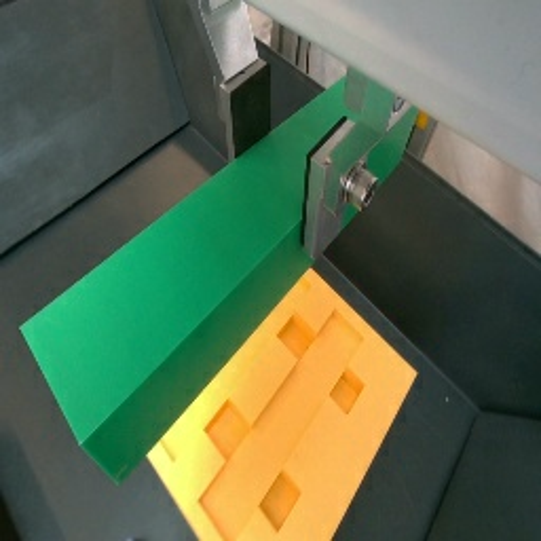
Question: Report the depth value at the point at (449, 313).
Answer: 36.8 cm.

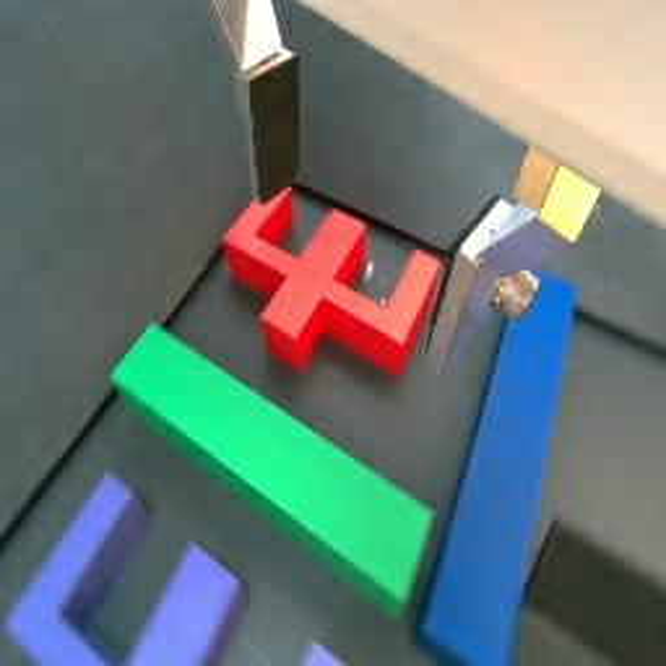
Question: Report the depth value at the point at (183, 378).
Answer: 25.2 cm.

